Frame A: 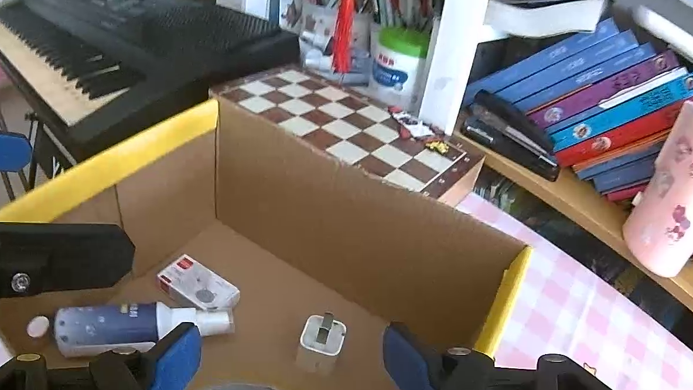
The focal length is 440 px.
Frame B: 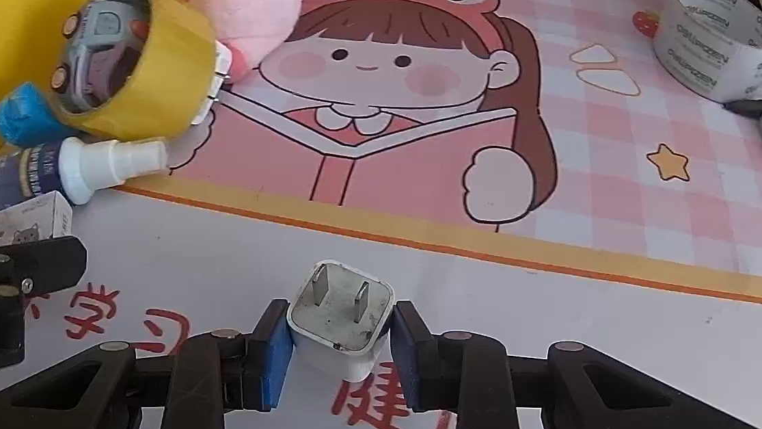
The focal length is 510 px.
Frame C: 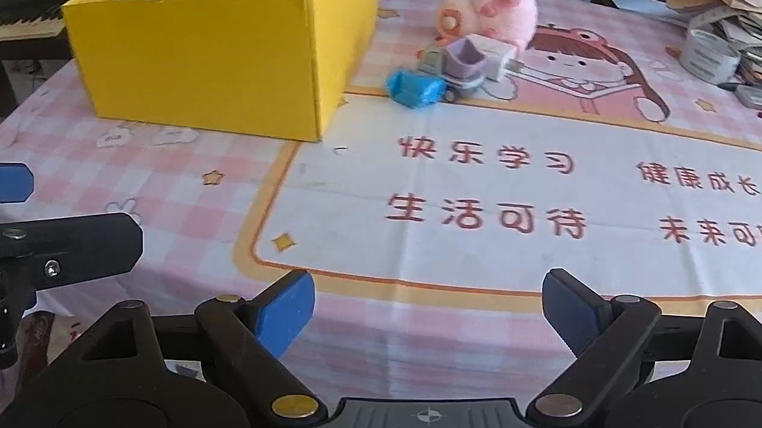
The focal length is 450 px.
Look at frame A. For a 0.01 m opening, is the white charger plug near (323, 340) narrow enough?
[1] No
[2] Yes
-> 1
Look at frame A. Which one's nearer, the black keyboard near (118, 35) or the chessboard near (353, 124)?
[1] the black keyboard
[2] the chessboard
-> 2
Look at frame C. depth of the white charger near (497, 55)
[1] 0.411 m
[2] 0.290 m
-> 1
